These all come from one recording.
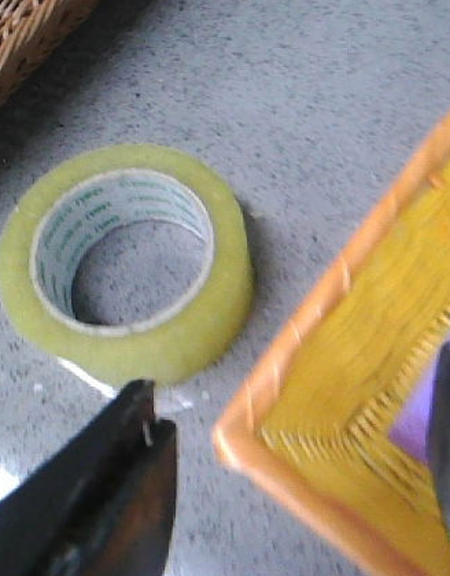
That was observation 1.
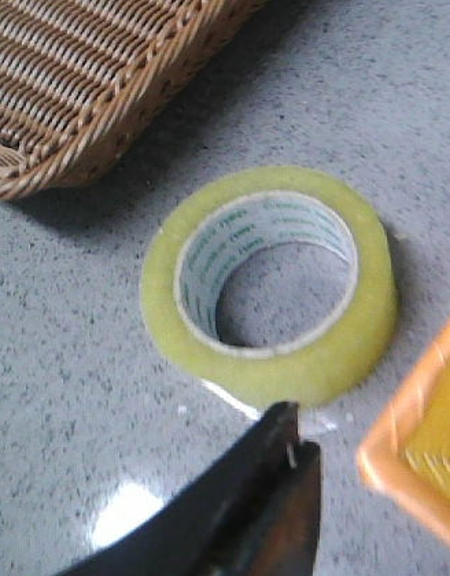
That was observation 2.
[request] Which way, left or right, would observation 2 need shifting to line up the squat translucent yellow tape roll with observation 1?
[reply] left
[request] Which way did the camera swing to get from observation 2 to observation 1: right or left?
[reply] right
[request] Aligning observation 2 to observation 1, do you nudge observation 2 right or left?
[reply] left
